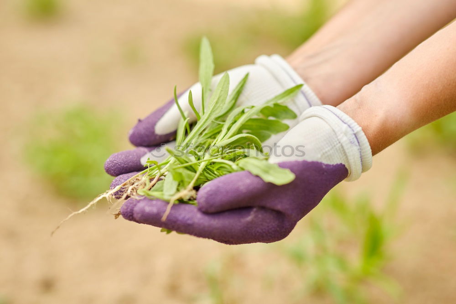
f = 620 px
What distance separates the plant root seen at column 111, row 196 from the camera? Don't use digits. Fifty-two centimetres
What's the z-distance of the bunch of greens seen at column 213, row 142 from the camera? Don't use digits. Fifty-three centimetres
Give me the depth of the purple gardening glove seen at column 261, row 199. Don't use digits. Forty-eight centimetres
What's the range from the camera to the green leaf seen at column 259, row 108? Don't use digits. Fifty-three centimetres
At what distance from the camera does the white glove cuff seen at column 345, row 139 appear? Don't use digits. Fifty centimetres
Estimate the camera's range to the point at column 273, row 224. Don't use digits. Forty-eight centimetres
